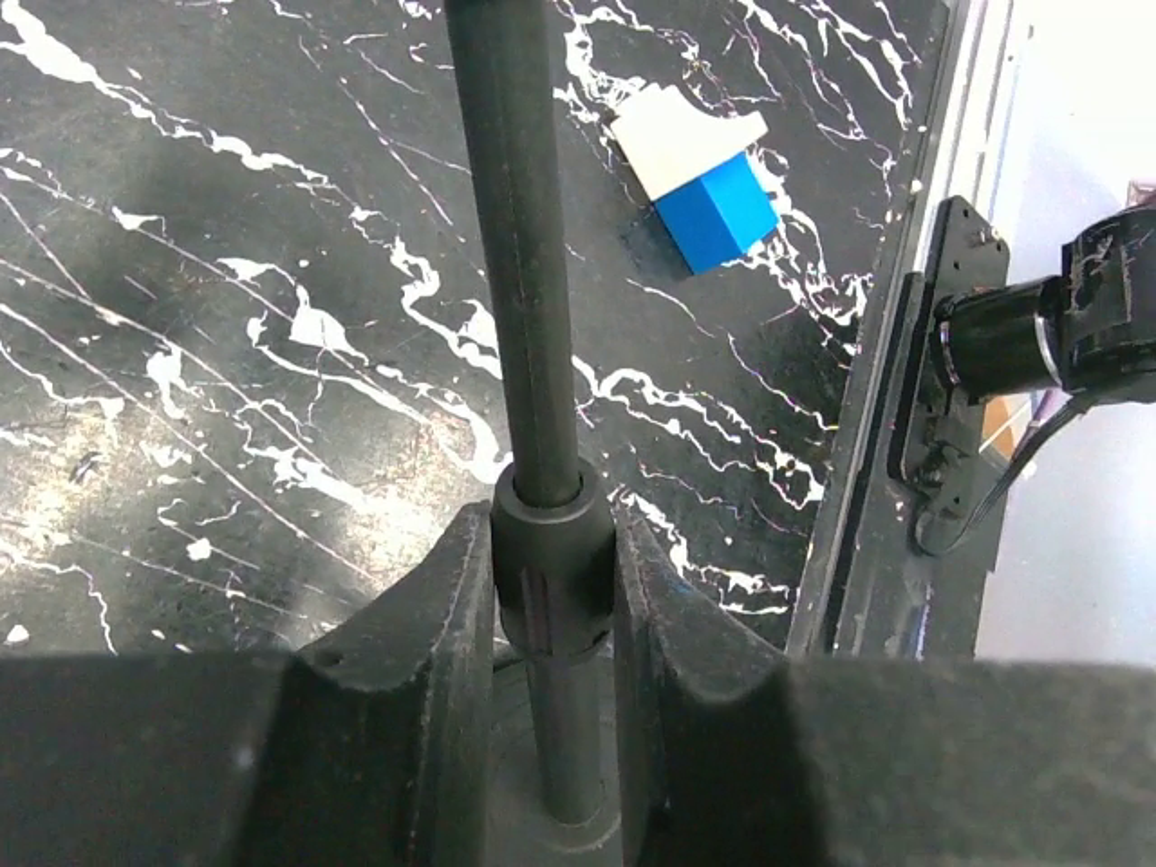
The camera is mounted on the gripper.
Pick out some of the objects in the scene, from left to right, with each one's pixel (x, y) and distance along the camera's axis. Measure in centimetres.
white block: [669, 143]; 30.3 cm
blue block: [716, 217]; 30.4 cm

